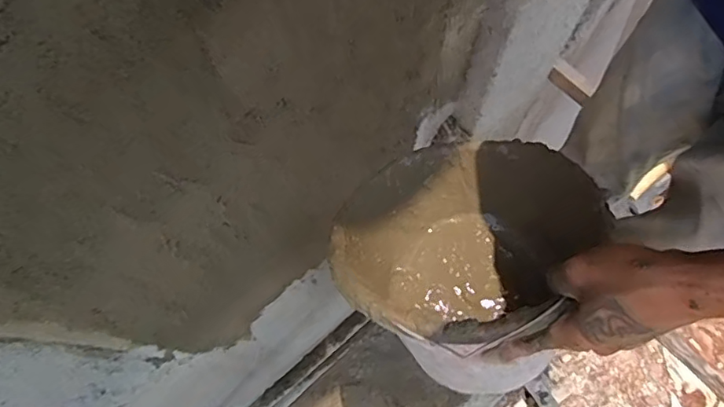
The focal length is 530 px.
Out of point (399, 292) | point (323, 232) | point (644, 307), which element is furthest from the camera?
point (323, 232)

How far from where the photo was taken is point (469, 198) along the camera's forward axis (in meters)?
0.612

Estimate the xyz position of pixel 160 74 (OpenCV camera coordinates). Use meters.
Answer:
(-0.188, -0.121, 0.491)

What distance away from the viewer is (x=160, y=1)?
428 mm

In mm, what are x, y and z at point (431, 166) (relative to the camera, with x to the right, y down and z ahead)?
(78, -41, 600)

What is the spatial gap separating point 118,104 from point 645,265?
1.470 feet

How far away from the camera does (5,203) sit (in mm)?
477

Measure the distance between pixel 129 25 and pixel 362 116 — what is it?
0.476 metres

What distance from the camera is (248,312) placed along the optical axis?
1.305 m

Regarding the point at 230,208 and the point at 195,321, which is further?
the point at 195,321

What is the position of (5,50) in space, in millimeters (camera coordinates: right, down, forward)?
(-253, -109, 371)

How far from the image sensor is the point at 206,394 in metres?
1.603

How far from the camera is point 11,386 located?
2.628 ft

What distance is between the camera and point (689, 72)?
510 mm

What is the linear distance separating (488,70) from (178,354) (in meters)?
0.915

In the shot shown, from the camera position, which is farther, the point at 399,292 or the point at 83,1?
the point at 399,292

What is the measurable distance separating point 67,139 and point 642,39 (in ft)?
1.876

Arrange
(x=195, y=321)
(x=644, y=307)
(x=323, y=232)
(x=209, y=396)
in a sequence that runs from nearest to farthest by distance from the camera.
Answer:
1. (x=644, y=307)
2. (x=195, y=321)
3. (x=323, y=232)
4. (x=209, y=396)

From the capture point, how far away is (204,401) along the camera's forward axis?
65.61 inches

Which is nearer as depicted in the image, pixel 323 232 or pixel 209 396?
pixel 323 232

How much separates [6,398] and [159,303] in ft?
0.878

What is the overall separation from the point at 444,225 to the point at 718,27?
1.039 ft

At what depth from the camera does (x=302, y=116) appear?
0.730 meters
